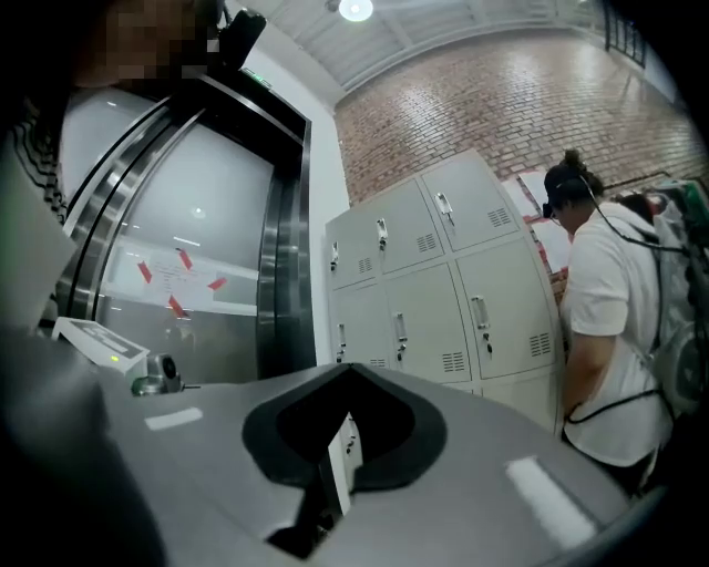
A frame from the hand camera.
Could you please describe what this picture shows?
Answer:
A wide-angle view from a gripper shows an indoor space with a brick wall, grey metal storage units, a large glass door, and a person in a white shirt wearing a backpack.
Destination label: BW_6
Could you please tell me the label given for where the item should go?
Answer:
BW_6
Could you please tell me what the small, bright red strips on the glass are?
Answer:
Pieces of red tape
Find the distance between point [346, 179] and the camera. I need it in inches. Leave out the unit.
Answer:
62.3
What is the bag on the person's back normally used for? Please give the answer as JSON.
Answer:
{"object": "backpack", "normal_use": "carrying belongings or equipment on the back"}
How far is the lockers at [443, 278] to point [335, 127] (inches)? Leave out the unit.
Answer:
107.2
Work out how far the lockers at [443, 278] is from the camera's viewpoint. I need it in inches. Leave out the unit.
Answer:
22.1
